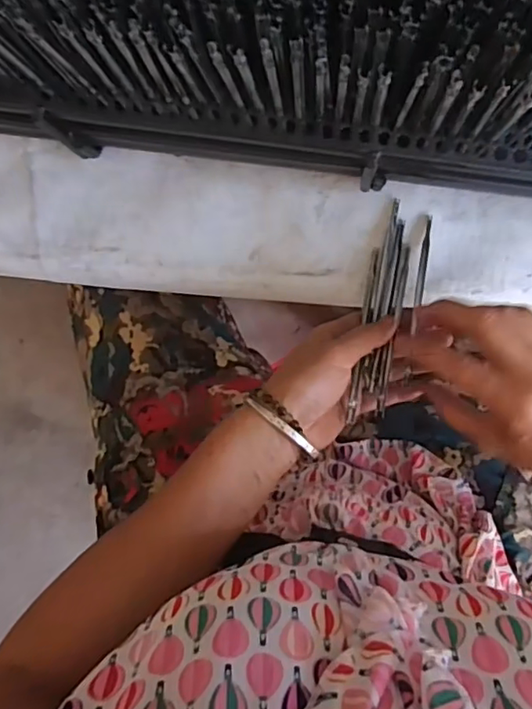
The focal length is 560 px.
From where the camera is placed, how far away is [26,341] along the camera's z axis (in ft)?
3.606

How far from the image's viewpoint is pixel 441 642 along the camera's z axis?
0.259 metres

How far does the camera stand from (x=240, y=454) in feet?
1.155

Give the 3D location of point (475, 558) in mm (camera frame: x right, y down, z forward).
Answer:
(152, 147, 393)

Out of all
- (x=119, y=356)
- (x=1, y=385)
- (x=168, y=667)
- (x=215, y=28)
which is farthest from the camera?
(x=1, y=385)

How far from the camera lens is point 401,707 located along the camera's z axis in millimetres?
226

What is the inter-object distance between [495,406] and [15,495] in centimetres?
102.4

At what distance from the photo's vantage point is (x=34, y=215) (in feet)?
1.466

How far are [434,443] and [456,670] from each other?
252 mm

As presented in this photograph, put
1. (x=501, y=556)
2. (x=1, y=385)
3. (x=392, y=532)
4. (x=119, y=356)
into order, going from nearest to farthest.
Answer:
1. (x=392, y=532)
2. (x=501, y=556)
3. (x=119, y=356)
4. (x=1, y=385)

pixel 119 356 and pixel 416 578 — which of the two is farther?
pixel 119 356

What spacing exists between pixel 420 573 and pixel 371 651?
7.8cm

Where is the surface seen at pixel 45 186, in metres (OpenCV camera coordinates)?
(-0.166, -0.127, 0.446)

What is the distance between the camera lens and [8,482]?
1.111m

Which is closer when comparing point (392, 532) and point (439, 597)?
point (439, 597)

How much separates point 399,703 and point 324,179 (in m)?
0.339

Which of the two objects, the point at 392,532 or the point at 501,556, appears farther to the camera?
the point at 501,556

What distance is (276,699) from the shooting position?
0.225 m

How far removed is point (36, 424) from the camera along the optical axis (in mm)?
1094

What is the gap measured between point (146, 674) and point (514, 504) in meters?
0.335

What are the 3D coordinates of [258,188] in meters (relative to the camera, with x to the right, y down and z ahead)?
(-0.004, -0.124, 0.428)

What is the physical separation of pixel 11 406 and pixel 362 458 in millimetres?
817

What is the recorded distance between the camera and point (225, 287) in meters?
0.437
